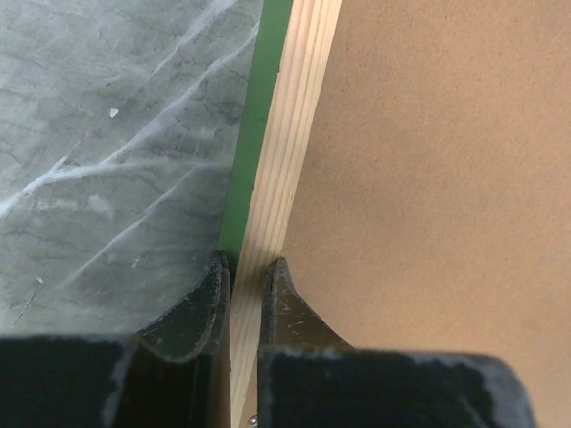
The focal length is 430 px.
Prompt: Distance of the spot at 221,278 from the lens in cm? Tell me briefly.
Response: Estimated at 11.7 cm.

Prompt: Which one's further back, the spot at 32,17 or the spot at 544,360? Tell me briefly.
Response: The spot at 544,360 lies farther out.

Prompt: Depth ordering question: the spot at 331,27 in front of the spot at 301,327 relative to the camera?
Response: No

